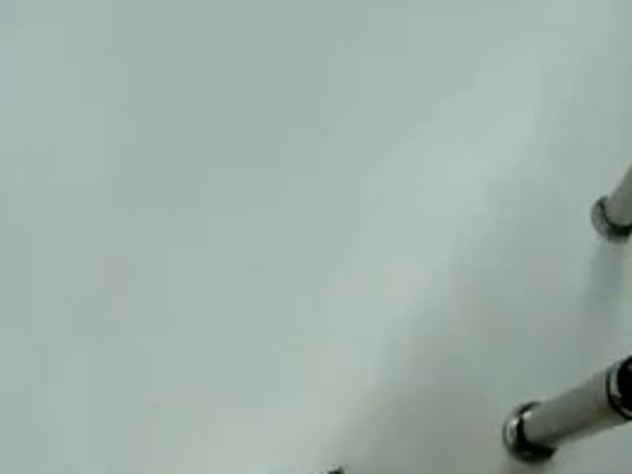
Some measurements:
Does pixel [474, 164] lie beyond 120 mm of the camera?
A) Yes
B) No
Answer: A)
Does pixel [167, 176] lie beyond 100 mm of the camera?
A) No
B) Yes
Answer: B)
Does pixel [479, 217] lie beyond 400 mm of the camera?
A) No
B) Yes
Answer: A)
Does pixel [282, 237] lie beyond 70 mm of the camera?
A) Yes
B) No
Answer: A)
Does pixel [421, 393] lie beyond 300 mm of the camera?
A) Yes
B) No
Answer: B)
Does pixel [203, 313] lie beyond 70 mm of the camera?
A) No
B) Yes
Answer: B)
